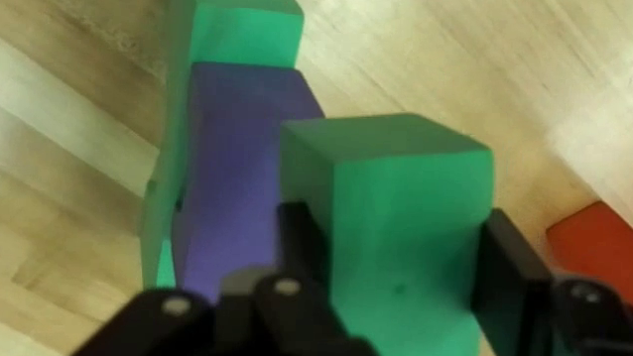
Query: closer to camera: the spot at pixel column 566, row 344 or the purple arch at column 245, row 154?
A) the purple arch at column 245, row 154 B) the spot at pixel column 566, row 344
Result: B
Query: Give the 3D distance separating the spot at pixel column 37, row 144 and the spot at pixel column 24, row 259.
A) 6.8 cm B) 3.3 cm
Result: A
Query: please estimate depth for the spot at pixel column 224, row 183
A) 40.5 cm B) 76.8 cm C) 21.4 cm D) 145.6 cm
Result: C
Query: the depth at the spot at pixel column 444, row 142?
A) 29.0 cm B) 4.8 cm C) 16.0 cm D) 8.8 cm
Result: C
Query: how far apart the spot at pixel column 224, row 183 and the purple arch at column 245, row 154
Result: 1.1 cm.
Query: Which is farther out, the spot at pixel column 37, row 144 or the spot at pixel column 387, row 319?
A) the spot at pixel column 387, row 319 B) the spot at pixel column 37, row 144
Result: B
